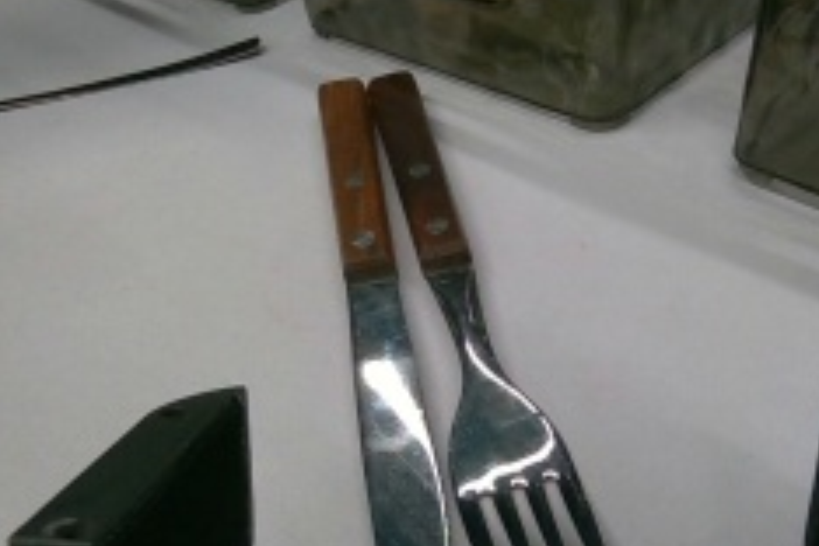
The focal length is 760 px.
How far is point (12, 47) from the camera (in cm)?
34.4
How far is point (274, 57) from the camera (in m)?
0.30
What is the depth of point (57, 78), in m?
0.31
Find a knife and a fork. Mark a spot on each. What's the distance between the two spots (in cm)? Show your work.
Knife: at (407, 488), depth ≈ 15.0 cm
Fork: at (509, 460), depth ≈ 15.2 cm
Gap across the image ≈ 2.1 cm
Depth gap = 15.2 - 15.0 = 0.2 cm
Total distance = sqrt(gap across the image^2 + depth gap^2) = sqrt(2.1^2 + 0.2^2) = 2.1 cm
